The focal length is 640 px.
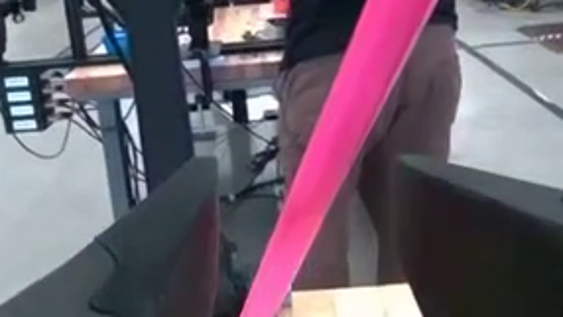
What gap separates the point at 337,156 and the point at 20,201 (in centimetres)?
311.6

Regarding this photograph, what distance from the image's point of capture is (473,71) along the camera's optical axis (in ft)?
14.491

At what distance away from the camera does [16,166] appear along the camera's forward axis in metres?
3.358

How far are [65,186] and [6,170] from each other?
0.462 metres

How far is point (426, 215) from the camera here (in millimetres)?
101

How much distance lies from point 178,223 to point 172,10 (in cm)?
42.3

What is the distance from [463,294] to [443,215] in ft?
0.037

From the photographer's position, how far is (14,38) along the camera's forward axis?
6.442 feet

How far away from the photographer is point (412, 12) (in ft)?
0.258

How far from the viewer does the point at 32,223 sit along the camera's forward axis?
9.032ft

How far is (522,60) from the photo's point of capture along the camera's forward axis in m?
4.565

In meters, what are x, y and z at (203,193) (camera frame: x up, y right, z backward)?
(-0.005, -0.011, -0.090)

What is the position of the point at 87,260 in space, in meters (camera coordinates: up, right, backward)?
(-0.011, -0.021, -0.070)

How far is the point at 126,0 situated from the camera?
0.472 m

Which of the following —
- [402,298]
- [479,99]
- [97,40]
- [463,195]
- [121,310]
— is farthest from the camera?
[479,99]

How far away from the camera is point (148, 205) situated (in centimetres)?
8.6

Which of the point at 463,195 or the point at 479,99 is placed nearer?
the point at 463,195

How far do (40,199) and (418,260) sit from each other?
308.8cm

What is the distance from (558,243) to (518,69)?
4.574 metres

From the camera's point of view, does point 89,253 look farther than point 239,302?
No

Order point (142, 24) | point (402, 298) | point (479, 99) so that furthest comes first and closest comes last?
point (479, 99), point (402, 298), point (142, 24)

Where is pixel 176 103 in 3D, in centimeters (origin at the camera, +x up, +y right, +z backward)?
(4.2, -8.0, -47.9)
